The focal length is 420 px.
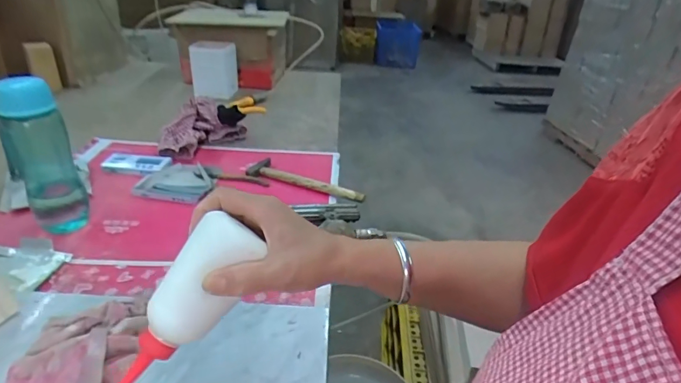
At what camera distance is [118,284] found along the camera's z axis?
22.71 inches

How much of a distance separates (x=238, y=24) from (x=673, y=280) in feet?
4.47

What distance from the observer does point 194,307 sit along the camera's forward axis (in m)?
0.31

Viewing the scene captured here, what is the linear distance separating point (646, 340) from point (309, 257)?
22.3 cm

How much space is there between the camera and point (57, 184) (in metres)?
0.67

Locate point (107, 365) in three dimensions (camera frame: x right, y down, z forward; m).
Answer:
(-0.240, 0.179, 0.431)

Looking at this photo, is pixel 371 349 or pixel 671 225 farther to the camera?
pixel 371 349

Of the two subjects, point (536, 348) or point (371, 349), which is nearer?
point (536, 348)

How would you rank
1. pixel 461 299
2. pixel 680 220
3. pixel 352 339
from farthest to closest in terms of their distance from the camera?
pixel 352 339 > pixel 461 299 > pixel 680 220

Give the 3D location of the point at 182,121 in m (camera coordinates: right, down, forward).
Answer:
(-0.365, -0.161, 0.969)

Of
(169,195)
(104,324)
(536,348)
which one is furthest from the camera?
(169,195)

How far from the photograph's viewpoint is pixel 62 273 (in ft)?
1.95

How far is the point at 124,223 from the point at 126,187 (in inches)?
4.92

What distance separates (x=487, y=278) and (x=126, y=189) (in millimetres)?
690

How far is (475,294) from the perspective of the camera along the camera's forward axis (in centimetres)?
36.7

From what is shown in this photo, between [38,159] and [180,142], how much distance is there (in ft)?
0.97

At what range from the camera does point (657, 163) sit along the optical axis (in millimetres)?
234

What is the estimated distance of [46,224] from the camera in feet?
2.21

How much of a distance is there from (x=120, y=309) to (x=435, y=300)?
0.36 meters

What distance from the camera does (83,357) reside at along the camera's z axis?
16.47 inches

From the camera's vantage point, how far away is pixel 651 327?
0.16 metres

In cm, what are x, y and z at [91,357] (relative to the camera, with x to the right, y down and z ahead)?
(-25.1, 16.7, 42.3)

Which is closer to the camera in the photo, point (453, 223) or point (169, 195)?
point (169, 195)
